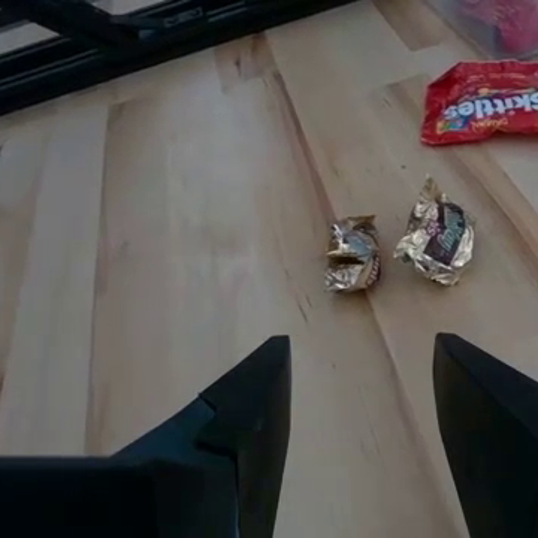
### What width must the gripper clear to close on the gold-and-dark wrapper at <435, 247> in mm?
31 millimeters, roughly.

### Which is farther out, the gold-and-dark wrapper at <435, 247> or the red candy packet at <490, 97>?
The red candy packet is the farther one.

